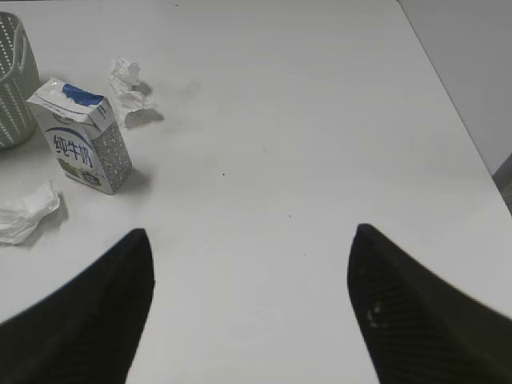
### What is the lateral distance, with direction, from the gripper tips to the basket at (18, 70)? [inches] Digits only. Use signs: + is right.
-9.9

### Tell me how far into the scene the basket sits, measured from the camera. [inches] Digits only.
17.1

